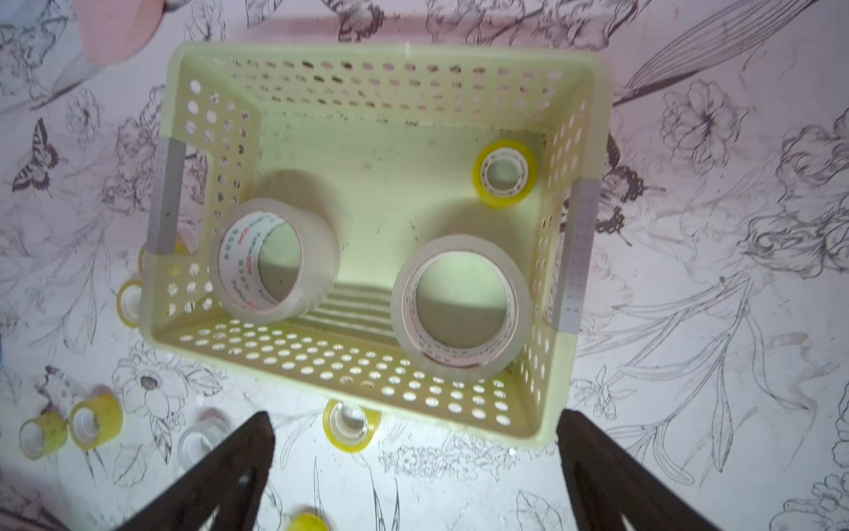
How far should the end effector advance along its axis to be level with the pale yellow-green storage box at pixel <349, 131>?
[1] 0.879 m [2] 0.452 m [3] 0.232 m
[3]
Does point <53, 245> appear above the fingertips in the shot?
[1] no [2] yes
[2]
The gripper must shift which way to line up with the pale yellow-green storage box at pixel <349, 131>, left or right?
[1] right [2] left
[2]
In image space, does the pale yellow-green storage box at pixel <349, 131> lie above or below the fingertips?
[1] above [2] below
[1]
